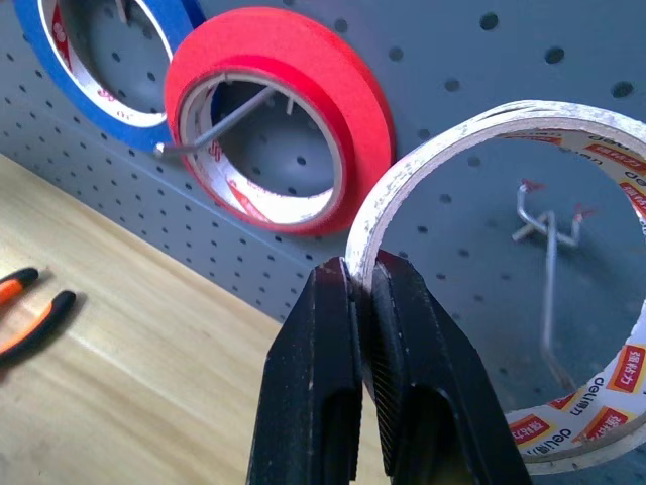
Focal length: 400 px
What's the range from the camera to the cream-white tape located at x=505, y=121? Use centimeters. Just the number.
8.5
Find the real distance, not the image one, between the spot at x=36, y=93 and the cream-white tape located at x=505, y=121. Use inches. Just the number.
13.4
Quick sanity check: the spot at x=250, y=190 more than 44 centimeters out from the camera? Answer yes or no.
No.
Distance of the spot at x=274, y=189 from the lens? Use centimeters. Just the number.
26.1
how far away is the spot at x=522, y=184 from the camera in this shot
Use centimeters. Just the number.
18.1
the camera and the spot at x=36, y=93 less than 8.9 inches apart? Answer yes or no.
No.
